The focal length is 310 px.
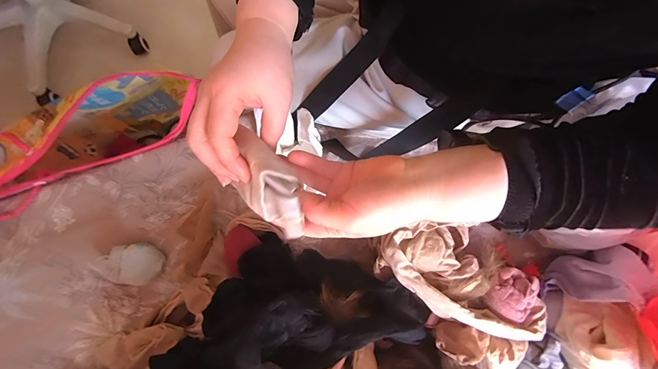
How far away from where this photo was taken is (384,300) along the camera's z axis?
14.37 inches

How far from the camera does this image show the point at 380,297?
367mm

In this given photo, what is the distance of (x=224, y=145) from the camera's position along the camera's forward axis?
23.8cm

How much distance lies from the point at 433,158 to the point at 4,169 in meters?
0.662

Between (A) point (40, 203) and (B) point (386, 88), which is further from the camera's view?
(A) point (40, 203)

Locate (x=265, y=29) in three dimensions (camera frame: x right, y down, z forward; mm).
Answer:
(-52, -127, 252)

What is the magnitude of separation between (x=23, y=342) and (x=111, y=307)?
12.7cm

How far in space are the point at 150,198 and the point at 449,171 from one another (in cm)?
46.0

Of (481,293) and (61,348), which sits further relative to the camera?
(61,348)

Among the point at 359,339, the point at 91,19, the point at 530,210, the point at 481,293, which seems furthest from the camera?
the point at 91,19

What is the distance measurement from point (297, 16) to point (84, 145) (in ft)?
2.855

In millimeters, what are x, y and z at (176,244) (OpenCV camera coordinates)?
(-231, 91, 468)

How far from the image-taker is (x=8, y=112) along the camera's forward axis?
1.088 meters

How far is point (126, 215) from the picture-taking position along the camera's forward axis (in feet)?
1.569

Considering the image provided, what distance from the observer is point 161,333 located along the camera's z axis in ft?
1.217

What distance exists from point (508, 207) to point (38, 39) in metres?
1.258

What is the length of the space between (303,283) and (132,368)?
219mm

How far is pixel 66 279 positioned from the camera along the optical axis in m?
0.456

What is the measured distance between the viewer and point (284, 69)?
255 millimetres

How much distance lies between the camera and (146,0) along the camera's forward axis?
1043mm

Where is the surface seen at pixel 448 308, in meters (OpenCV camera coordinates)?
(0.132, 0.137, 0.341)

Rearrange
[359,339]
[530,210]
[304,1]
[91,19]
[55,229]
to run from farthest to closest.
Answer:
[91,19] → [55,229] → [359,339] → [304,1] → [530,210]
